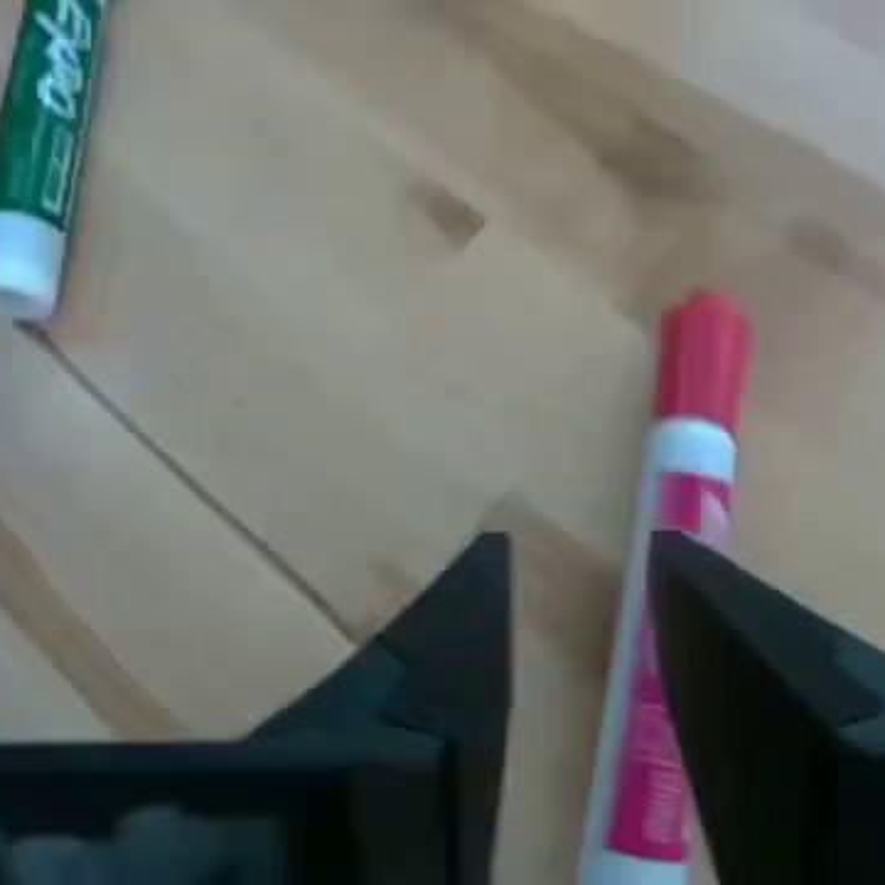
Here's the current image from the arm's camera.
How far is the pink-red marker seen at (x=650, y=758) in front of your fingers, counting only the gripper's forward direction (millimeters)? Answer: about 11 millimeters
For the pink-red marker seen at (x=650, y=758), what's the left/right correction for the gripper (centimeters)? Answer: right by 1.1 centimeters
